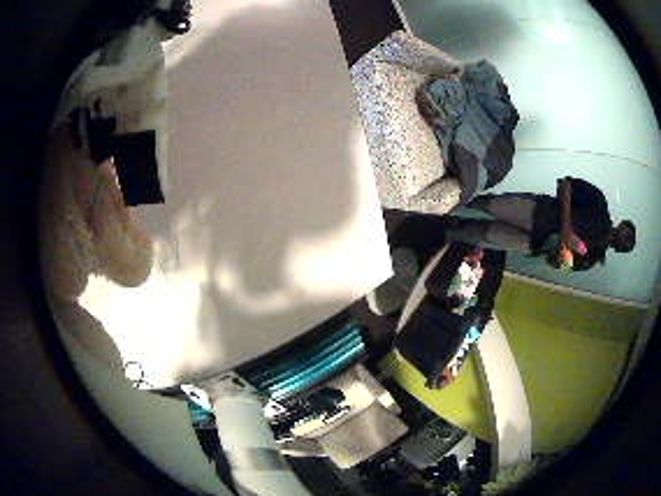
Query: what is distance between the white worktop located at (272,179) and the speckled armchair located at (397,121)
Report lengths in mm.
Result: 715 millimeters.
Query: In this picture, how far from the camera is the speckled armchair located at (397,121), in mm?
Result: 589 millimeters.
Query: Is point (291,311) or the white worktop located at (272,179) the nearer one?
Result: The white worktop located at (272,179).
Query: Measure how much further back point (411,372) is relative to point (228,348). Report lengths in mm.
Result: 1352 millimeters.
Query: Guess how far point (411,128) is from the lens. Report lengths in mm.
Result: 629 millimeters.
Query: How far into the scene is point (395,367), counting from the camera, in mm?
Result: 1740 millimeters.
